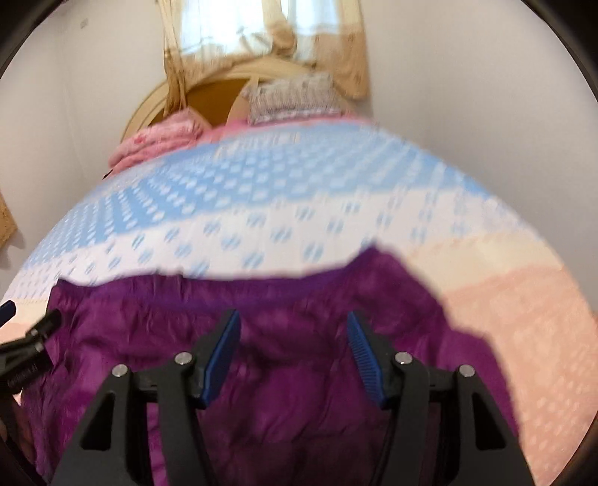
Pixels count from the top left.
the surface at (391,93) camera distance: 1.265 metres.
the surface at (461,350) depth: 0.143 metres.
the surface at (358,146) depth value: 0.604 metres.
